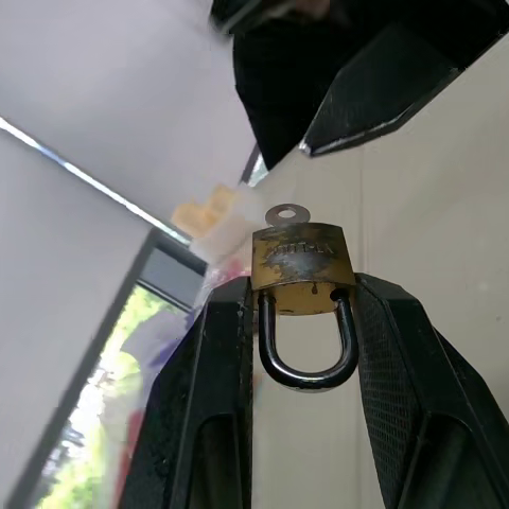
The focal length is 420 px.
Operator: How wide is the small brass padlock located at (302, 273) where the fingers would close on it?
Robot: ~0.022 metres
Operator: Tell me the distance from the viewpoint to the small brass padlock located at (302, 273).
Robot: ~0.094 metres
